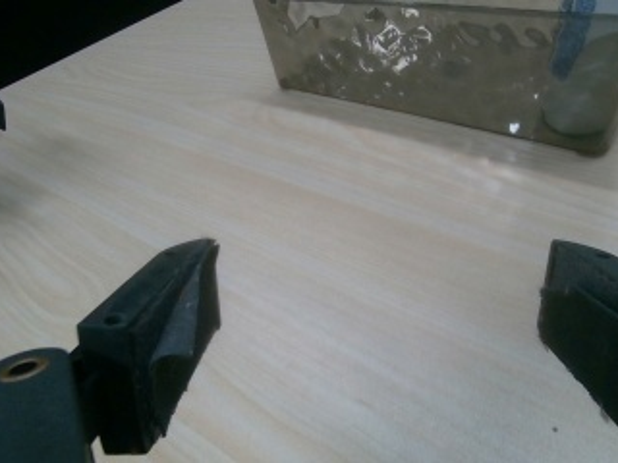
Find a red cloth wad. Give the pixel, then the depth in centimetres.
There isn't a red cloth wad in this view.

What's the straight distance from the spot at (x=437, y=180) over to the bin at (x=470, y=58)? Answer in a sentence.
The distance of the spot at (x=437, y=180) from the bin at (x=470, y=58) is about 7.1 centimetres.

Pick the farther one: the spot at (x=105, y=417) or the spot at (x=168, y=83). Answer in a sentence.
Of the two, the spot at (x=105, y=417) and the spot at (x=168, y=83), the farther is the spot at (x=168, y=83).

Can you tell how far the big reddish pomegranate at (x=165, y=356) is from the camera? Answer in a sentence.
I'd need a view that shows the big reddish pomegranate, and this one doesn't.

